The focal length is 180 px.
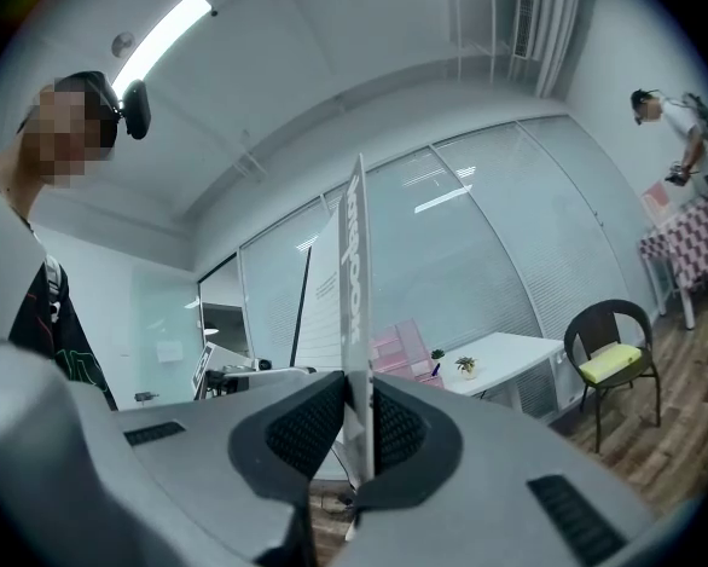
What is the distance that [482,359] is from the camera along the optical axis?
657 millimetres

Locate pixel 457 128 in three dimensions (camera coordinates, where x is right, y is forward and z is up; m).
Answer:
(0.964, 1.257, 1.426)

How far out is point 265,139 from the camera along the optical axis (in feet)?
5.470

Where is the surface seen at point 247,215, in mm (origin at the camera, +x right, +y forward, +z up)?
(-1171, 1761, 746)

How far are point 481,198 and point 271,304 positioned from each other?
1.863 meters

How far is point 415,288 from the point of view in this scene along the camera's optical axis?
1.171 meters

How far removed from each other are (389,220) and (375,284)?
19.48 inches

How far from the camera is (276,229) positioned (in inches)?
63.65

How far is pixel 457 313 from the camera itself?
1065 millimetres

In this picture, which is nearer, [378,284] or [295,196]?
[378,284]

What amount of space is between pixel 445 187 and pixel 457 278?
70.9 centimetres

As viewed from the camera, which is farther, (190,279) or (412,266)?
(190,279)

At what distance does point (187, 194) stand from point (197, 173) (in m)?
0.335

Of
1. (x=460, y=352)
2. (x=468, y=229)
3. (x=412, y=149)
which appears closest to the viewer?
(x=460, y=352)

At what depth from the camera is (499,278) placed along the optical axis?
1014 millimetres

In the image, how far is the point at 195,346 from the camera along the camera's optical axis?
5.119 feet

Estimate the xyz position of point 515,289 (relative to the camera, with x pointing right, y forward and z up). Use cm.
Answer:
(104.9, 96.9, -3.9)

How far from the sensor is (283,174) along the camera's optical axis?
5.663 feet

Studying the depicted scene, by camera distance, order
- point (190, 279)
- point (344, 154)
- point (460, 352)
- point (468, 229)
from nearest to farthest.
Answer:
point (460, 352)
point (468, 229)
point (344, 154)
point (190, 279)

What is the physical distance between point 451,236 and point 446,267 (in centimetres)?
22.9

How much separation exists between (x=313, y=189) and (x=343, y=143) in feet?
2.011

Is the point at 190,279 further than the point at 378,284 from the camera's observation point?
Yes

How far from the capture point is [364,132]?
5.068 ft
